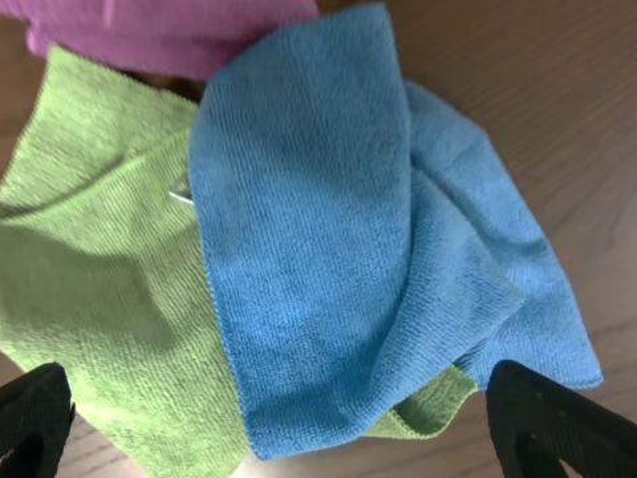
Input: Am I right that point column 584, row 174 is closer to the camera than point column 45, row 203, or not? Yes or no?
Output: no
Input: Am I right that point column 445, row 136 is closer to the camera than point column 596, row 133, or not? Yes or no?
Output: yes
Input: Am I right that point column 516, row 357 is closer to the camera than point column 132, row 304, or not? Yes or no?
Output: no
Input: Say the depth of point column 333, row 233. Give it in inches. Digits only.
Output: 7.1
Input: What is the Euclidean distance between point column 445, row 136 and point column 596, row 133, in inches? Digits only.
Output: 4.2
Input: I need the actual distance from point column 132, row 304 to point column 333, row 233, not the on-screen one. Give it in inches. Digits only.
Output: 3.9
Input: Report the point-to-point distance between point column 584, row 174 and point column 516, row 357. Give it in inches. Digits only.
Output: 4.3
